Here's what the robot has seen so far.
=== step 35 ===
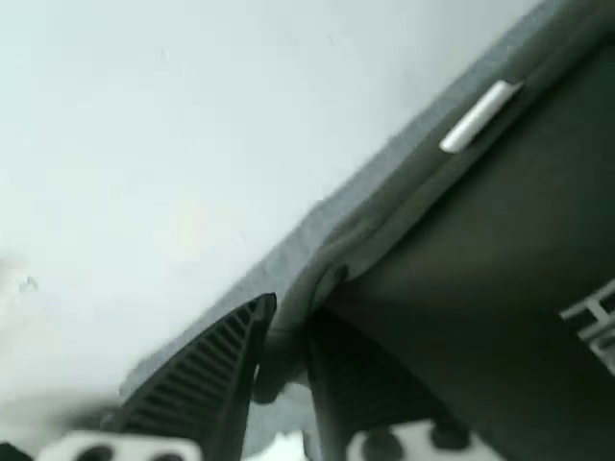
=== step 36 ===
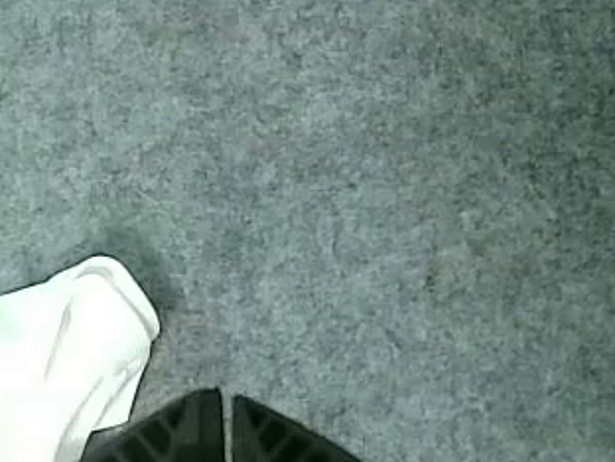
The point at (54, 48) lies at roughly 30.9 centimetres from the camera.
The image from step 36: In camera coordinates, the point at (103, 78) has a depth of 30.6 centimetres.
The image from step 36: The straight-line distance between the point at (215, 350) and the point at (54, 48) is 11.9 centimetres.
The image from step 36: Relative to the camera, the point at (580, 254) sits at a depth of 28.1 centimetres.
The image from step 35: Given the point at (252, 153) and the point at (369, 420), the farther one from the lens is the point at (252, 153).
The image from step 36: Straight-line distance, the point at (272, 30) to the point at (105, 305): 10.6 centimetres.
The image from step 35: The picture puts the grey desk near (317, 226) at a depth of 46.7 centimetres.
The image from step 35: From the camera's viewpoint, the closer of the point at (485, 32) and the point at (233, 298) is the point at (485, 32).
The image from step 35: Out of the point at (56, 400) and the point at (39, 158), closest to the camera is the point at (39, 158).
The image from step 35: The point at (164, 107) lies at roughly 39.8 centimetres from the camera.
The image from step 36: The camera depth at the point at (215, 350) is 29.3 centimetres.
